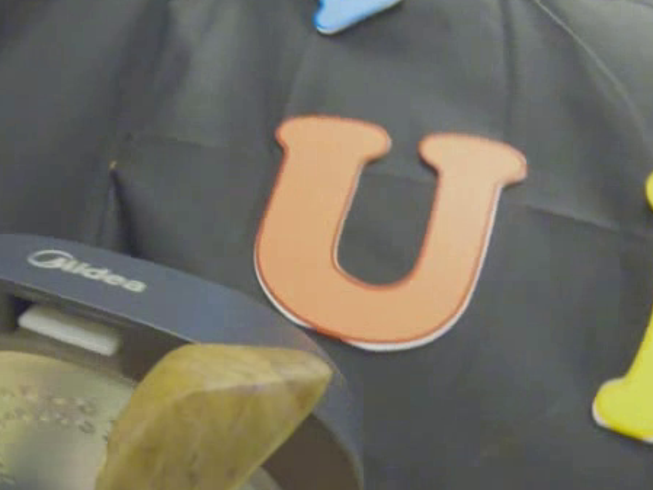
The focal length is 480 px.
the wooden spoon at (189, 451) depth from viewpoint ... 8cm
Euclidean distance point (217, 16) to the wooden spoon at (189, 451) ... 94cm
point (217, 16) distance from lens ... 83cm
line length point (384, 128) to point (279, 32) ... 30cm
